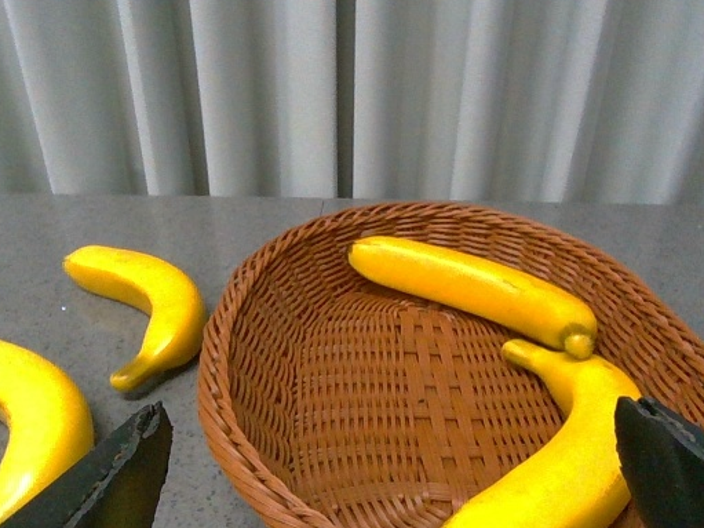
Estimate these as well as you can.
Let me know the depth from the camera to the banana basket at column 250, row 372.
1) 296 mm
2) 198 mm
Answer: 1)
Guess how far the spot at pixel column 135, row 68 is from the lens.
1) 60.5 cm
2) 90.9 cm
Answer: 1)
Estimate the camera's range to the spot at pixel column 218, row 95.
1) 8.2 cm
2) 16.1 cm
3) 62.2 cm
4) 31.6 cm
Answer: 3)
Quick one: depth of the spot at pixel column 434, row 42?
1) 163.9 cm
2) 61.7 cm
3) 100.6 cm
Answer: 2)
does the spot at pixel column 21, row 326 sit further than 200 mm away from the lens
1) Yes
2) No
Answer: 1)
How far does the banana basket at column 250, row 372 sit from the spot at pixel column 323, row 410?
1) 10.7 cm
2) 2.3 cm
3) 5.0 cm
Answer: 3)
